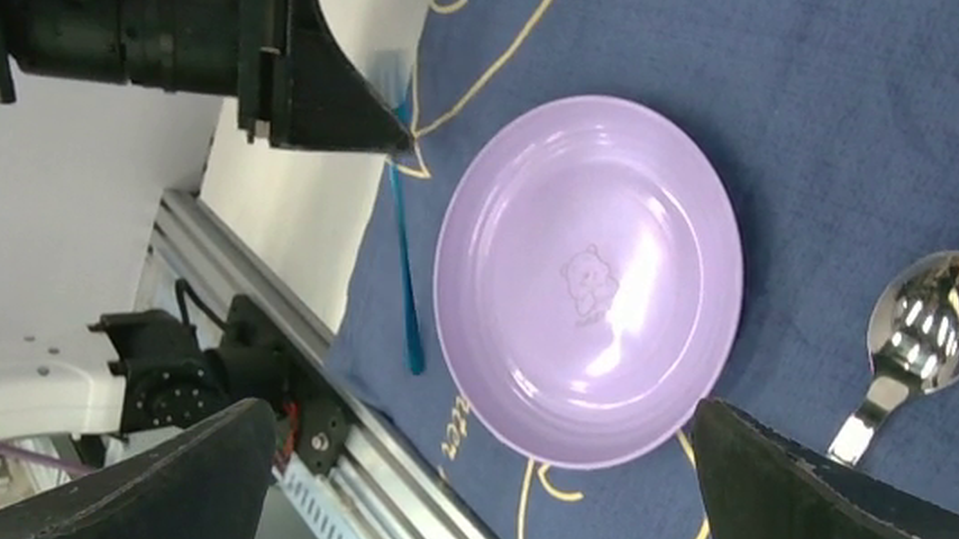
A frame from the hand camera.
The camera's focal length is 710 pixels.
Q1. Ignoring left-right and up-down, how far ahead of the fingers along the tool axis is the plate at x=590, y=260? Give it in centimetres. Number only.
A1. 19.9

Q2. What's the range from the camera to the spoon at x=929, y=327? Give it in centimetres. Number only.
A2. 27.2

Q3. Which way should the end effector shift to line up with the plate at x=590, y=260, left or right?
A3. right

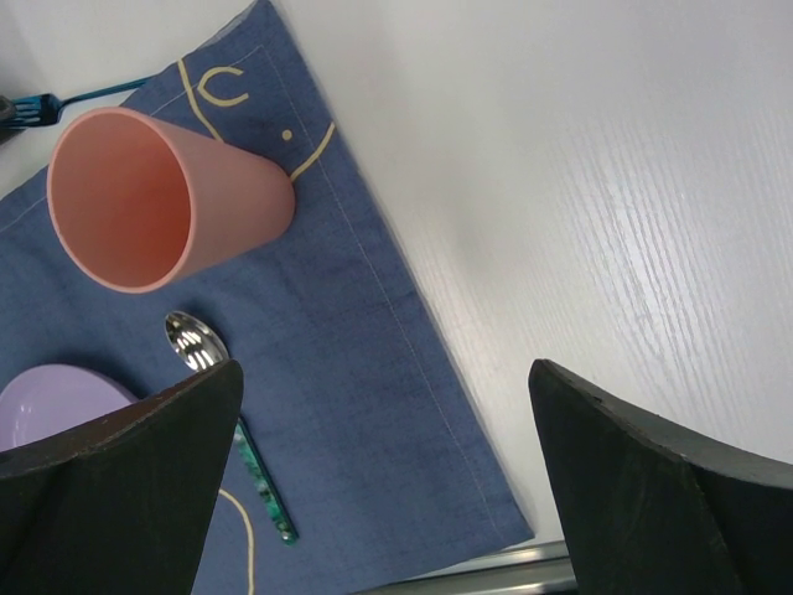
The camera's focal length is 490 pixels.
Q4. Ignoring left-right and up-down, how far ahead of the fingers along the tool axis is the cup at x=153, y=201? Give it in centimetres. Number only.
A4. 15.6

Q5. What's the range from the camera to the spoon at x=196, y=343? Give it in centimetres. Number only.
A5. 36.8

Q6. Which way should the end effector shift to line up with the plate at x=53, y=397, left or right?
A6. left

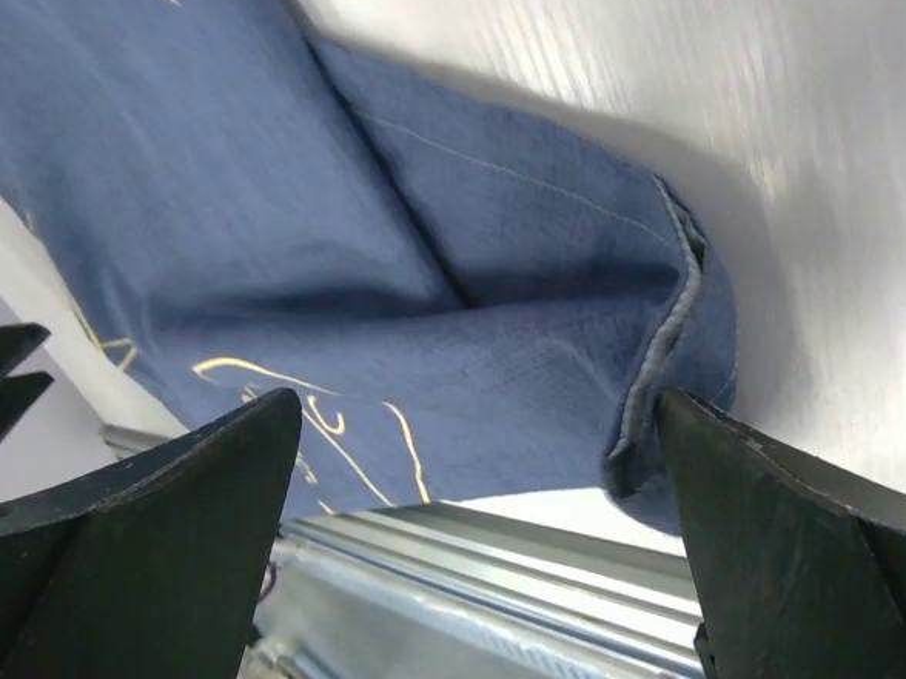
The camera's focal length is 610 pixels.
Q7. Ignoring left-right and up-down, how far ahead of the fingers along the tool axis is the cloth at x=265, y=210? Give it in centimetres. Number only.
A7. 13.3

Q8. Which way should the end effector shift to line up with the cloth at x=265, y=210, left or right?
A8. left

